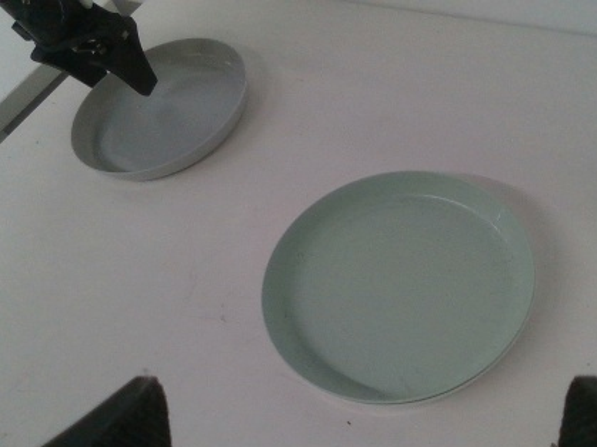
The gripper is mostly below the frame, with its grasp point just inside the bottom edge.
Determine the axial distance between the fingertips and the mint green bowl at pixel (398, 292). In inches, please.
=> 12.2 in
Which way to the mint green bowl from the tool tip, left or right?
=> right
